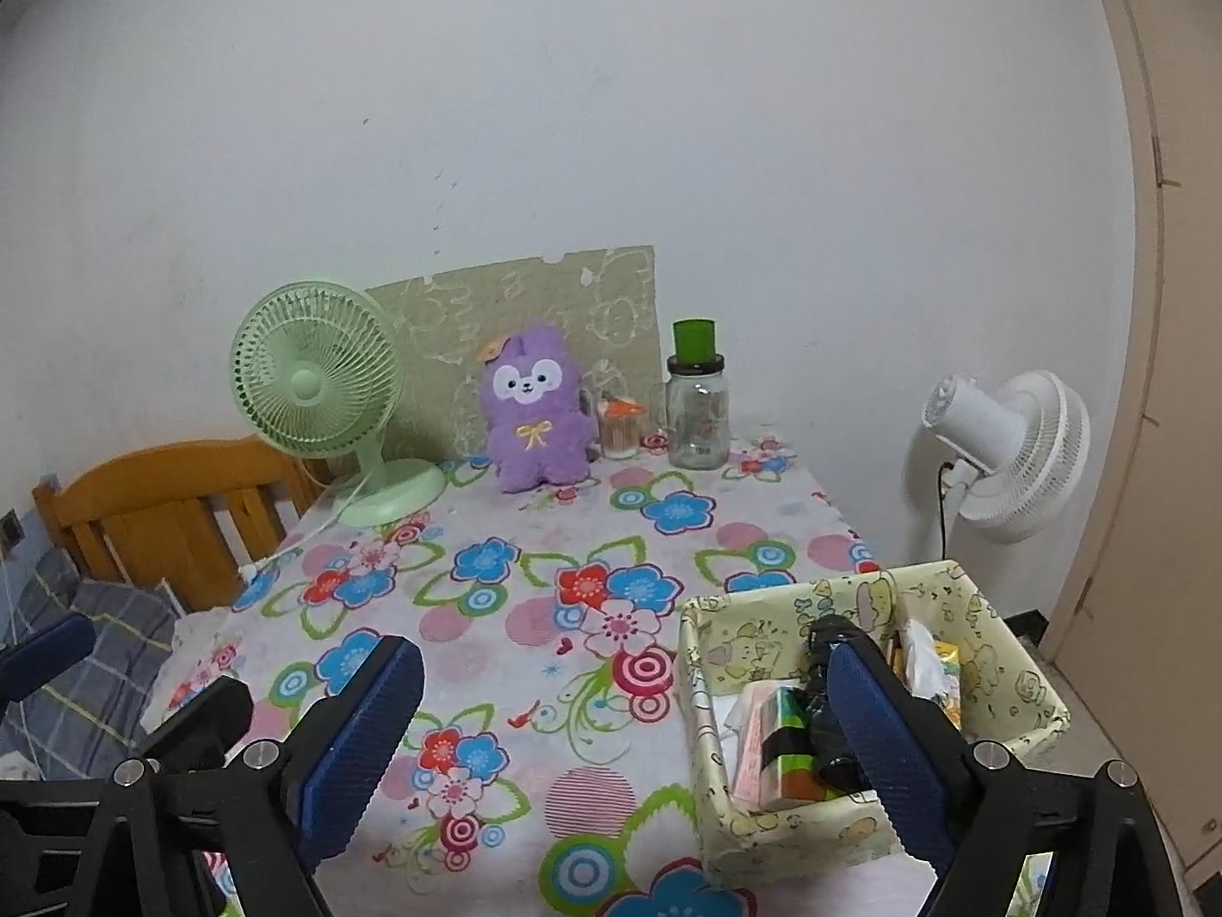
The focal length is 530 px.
Compared with the cartoon-print box seen at (736, 638), is the purple plush rabbit on the right or the left in the picture? Answer: left
Toward the cartoon-print box seen at (736, 638): must the white floor fan shift left or right in the frame? Answer: left
Image-space vertical direction needed to move the cartoon-print box seen at (736, 638) onto the white floor fan: up or down? Answer: up
If the cartoon-print box seen at (736, 638) is your reference, is the purple plush rabbit up or down in this image? Answer: up
Against the cartoon-print box seen at (736, 638) as a reference, what is the depth of the white floor fan relative to the camera? Answer farther or closer. Answer: farther
The cartoon-print box seen at (736, 638) is fixed in place. Closer to the camera or farther from it: which way does the purple plush rabbit have to go to reach it? Answer: closer
